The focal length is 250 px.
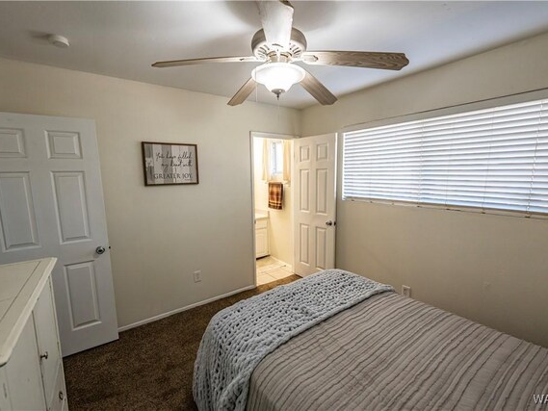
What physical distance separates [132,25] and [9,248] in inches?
71.6

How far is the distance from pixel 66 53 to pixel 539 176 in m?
3.47

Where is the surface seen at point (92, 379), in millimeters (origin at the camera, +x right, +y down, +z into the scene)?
(-1346, 1300, 1888)

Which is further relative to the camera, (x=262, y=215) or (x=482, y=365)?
(x=262, y=215)

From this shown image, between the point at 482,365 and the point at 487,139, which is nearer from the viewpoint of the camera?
the point at 482,365

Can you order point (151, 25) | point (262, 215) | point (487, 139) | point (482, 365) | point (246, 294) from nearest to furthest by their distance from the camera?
point (482, 365) < point (151, 25) < point (487, 139) < point (246, 294) < point (262, 215)

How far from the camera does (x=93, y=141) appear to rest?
2.10 meters

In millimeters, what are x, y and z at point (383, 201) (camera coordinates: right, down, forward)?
(1189, -41, 2661)

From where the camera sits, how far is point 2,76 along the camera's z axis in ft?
6.13

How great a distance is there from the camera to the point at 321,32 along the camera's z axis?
1588 mm

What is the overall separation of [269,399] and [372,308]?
846 mm

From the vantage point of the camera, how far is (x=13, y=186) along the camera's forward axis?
1.86 m

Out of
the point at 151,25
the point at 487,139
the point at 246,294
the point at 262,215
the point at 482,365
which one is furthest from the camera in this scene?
the point at 262,215

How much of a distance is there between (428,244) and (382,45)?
175cm

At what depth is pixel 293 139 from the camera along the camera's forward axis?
137 inches

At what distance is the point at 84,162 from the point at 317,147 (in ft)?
7.88

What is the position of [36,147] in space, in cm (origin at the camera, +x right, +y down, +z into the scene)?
(-178, -43, 191)

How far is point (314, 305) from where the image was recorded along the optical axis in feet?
5.14

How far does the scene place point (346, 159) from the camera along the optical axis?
9.87 ft

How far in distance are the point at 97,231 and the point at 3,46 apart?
1408mm

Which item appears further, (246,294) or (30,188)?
(246,294)

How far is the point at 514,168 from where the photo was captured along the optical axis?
1.80m

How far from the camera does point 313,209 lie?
3.30 metres
